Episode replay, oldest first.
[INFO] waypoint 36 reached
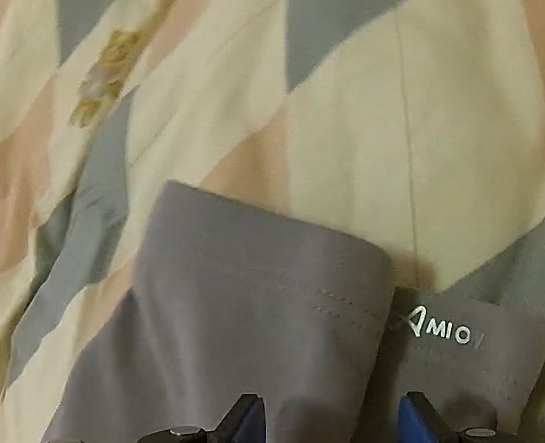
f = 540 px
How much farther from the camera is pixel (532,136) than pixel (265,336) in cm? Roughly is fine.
3 cm

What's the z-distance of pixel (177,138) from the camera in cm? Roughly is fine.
30 cm

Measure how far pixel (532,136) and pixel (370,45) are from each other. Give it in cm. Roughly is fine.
9 cm

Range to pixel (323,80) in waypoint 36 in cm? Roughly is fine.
25 cm

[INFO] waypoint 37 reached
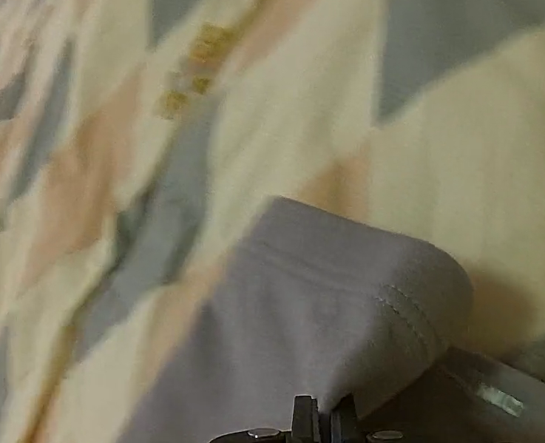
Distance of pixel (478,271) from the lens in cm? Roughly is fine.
20 cm

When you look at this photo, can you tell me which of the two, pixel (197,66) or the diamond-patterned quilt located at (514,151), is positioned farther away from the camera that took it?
Pixel (197,66)

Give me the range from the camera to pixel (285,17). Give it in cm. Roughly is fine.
35 cm

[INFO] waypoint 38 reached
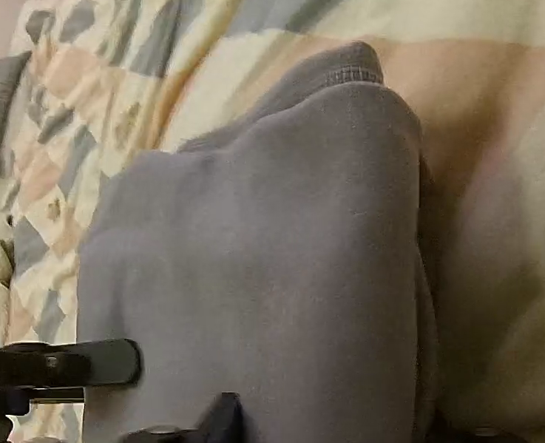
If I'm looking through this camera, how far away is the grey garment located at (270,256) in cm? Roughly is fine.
12 cm

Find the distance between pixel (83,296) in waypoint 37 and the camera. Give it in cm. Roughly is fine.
38 cm

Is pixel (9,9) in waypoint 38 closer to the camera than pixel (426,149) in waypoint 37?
No

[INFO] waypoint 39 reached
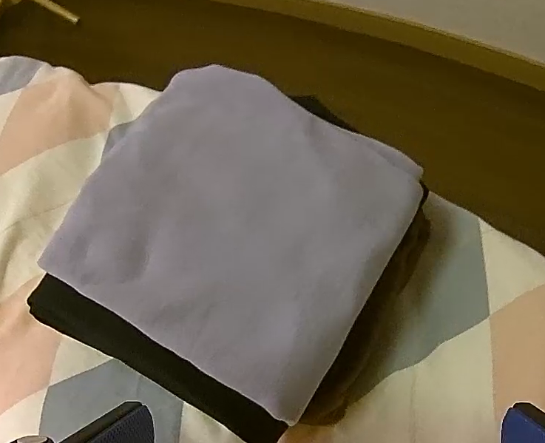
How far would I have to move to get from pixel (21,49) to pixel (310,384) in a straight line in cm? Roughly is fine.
184 cm

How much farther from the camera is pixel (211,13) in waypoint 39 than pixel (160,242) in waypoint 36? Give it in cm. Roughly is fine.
142 cm

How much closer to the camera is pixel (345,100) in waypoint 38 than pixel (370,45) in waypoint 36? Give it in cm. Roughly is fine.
14 cm

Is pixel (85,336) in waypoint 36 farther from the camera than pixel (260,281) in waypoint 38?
Yes

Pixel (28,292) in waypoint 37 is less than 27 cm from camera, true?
No

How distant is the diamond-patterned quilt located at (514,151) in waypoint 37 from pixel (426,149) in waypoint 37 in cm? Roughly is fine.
4 cm

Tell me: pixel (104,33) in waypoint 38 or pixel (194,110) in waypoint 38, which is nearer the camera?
Pixel (194,110) in waypoint 38

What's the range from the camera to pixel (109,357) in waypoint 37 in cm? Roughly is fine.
32 cm

